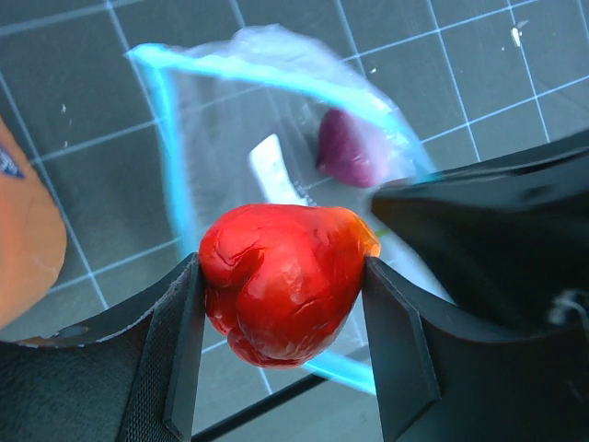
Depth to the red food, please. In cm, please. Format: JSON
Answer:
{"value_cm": 11.3}
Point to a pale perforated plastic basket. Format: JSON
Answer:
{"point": null}
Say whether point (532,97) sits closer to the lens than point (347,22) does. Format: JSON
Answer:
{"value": false}
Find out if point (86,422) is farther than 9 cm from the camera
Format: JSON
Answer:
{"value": false}
